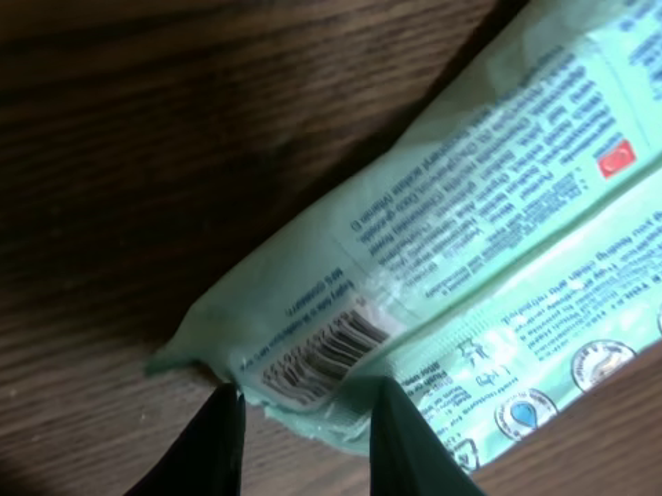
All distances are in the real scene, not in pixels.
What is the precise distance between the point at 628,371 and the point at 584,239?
0.088 metres

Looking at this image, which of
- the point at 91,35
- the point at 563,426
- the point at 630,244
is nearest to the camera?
the point at 91,35

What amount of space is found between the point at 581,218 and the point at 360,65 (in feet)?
0.152

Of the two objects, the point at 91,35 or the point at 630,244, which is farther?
the point at 630,244

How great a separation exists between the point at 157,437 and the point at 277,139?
7.4 centimetres

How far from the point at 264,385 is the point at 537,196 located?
0.193 ft

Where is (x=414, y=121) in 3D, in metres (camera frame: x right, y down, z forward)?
(0.015, -0.022, 0.080)

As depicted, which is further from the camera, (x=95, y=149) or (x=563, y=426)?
(x=563, y=426)

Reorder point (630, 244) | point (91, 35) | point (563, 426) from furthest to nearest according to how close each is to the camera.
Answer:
point (563, 426) → point (630, 244) → point (91, 35)

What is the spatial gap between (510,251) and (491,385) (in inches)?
1.23

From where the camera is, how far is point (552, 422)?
14.6cm

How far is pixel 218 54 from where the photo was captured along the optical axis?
7.0 centimetres

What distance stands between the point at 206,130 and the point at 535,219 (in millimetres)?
58

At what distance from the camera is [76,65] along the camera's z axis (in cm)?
6.4

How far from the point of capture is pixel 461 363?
9.2 centimetres

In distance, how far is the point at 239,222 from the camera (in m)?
0.084

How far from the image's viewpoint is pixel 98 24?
0.063 meters

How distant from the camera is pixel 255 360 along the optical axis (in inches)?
3.23

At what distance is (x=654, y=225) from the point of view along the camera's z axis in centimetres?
8.3

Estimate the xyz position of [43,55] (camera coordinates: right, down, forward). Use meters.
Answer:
(-0.042, -0.028, 0.062)

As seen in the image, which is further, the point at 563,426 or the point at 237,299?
the point at 563,426

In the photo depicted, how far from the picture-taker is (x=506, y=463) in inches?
5.89

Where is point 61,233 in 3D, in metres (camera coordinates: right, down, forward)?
(-0.047, -0.003, 0.075)
